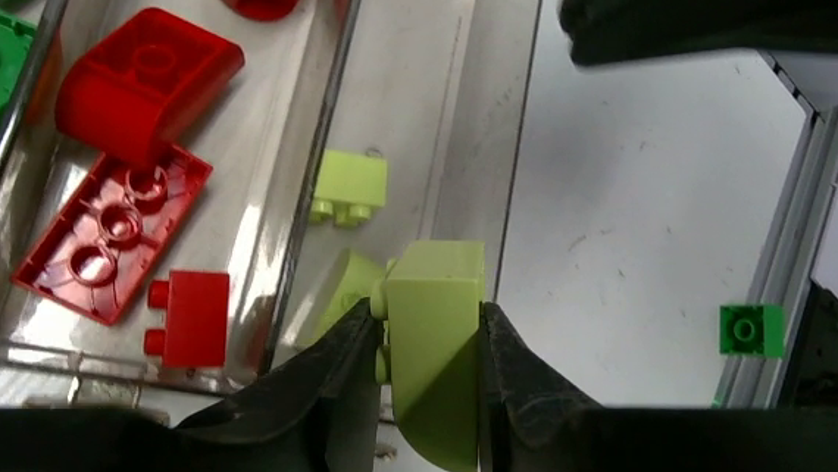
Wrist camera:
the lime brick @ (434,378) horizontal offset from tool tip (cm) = right: 0.2
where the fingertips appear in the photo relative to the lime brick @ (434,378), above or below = above
